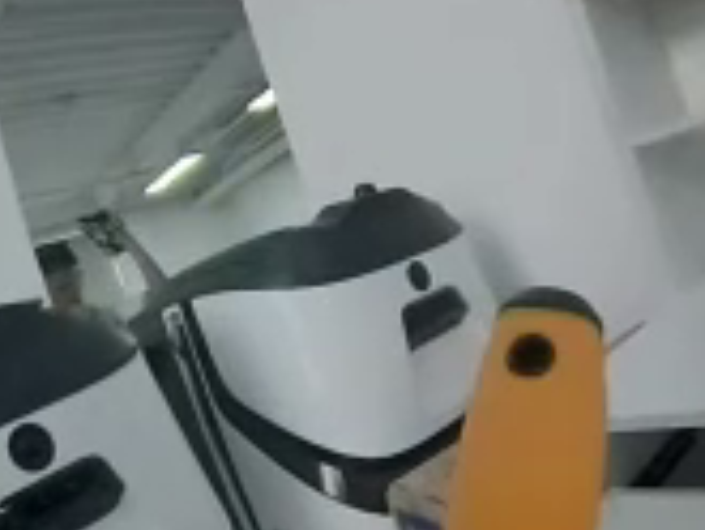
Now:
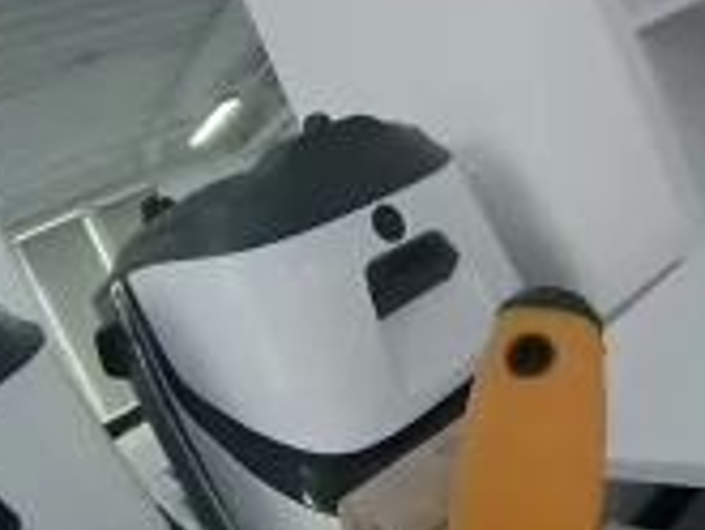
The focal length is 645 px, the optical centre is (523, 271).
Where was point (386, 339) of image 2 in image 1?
[413, 368]
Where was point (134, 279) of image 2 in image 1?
[197, 304]
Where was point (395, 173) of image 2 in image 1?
[424, 237]
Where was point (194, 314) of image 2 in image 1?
[252, 336]
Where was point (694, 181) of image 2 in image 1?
[665, 259]
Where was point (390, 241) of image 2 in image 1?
[419, 290]
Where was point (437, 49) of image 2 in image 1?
[449, 138]
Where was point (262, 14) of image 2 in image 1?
[277, 89]
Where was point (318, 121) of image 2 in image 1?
[366, 190]
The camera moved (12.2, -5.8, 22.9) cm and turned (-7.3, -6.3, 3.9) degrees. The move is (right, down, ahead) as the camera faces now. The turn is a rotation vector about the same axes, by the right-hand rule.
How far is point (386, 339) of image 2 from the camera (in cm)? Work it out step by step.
In image 1: (413, 368)
Lens distortion: small
With the camera's turn undone = (413, 368) rotated by (7.3, 6.3, -3.9) degrees = (490, 289)
Parallax in x = 490 − 386 = 104 px
Pixels from centre = 490 − 523 = -33 px
Depth = (focal length × move right − pixels from centre × move ahead) / parallax = (645 × 12.2 − (-33) × 22.9) / 104 = (7869 − (-755.7)) / 104 = 8624.7 / 104 = 82.9 cm
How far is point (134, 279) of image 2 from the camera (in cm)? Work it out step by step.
In image 1: (197, 304)
Lens distortion: too large to triangulate
Depth by eye ≈ 84.7 cm
